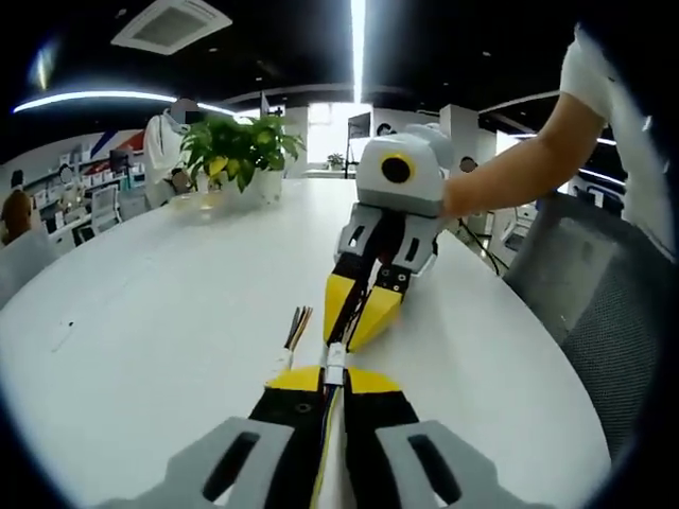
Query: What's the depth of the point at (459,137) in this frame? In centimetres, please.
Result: 380cm
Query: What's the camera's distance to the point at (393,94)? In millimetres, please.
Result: 3853mm
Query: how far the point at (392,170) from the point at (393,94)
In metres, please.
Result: 5.38m
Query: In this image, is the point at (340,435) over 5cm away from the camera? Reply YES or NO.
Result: YES
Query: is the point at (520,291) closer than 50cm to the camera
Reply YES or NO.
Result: YES
